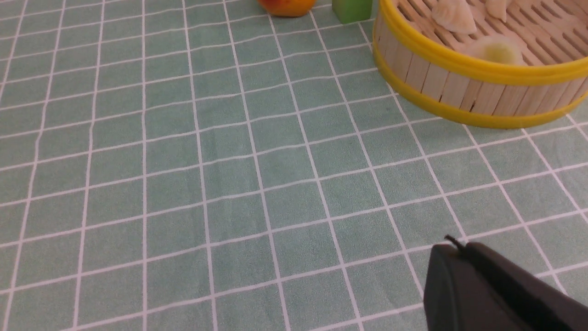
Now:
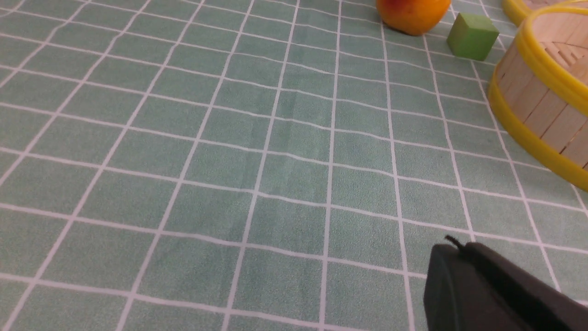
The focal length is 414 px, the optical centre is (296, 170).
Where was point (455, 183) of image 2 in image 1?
[366, 165]
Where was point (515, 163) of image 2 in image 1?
[412, 123]
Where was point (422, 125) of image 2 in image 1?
[328, 117]
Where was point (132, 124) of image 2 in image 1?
[86, 223]
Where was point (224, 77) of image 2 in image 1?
[146, 140]
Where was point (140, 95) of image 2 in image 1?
[82, 192]
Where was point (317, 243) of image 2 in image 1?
[269, 270]
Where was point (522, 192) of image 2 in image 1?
[422, 151]
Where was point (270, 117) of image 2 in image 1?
[199, 166]
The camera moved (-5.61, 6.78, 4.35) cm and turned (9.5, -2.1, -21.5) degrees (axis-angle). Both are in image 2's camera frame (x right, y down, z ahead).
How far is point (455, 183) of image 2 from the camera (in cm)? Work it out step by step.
Match in image 1: (366, 165)
Lens distortion: small
Without the rotation = (366, 165) rotated by (-9.5, 2.1, 21.5) degrees = (367, 262)
Parallax in x = 367 - 455 = -88 px
Pixels from centre = 367 - 296 = 71 px
Depth = (focal length * move right - pixels from centre * move ahead) / parallax = (414 * (-5.61) - 71 * 4.35) / (-88) = (-2322.54 - 308.85) / (-88) = -2631.39 / (-88) = 29.9 cm
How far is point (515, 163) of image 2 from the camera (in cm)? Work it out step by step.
Match in image 1: (412, 123)
Lens distortion: small
Without the rotation = (412, 123) rotated by (-9.5, 2.1, 21.5) degrees = (425, 239)
Parallax in x = 425 - 515 = -90 px
Pixels from centre = 425 - 296 = 129 px
Depth = (focal length * move right - pixels from centre * move ahead) / parallax = (414 * (-5.61) - 129 * 4.35) / (-90) = (-2322.54 - 561.15) / (-90) = -2883.69 / (-90) = 32.0 cm
